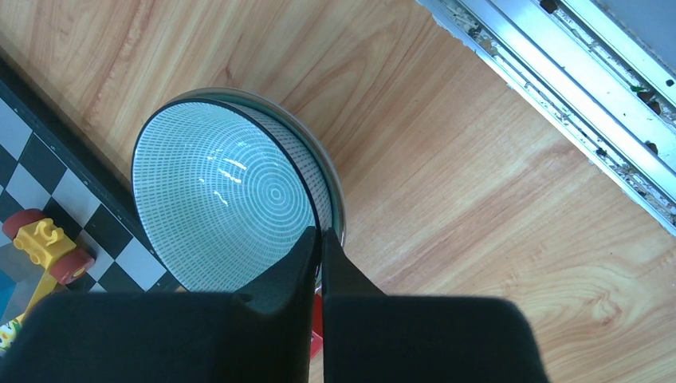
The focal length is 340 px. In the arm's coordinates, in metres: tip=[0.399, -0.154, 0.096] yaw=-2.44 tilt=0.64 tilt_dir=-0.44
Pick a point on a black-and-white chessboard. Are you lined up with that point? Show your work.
Black-and-white chessboard: pixel (45, 183)
Where the gripper would land if lowered vertically: (361, 187)
Error right in the picture ≈ -0.248 m
Error up in the picture ≈ -0.009 m
Picture right, in the arm's axes = (cos(yaw), sin(yaw)) = (cos(-2.44), sin(-2.44)) = (-0.764, -0.645)
Picture up, in the arm's axes = (-sin(yaw), cos(yaw)) = (0.645, -0.764)
Move = error right × picture right + error up × picture up = -0.248 × (-0.764, -0.645) + (-0.009) × (0.645, -0.764) = (0.184, 0.167) m
Target = tip + move = (0.399, -0.154) + (0.184, 0.167) = (0.583, 0.013) m
Length of the move = √(0.184² + 0.167²) = 0.248 m
Lined up (within 0.02 m)? 0.248 ≥ 0.02, so no
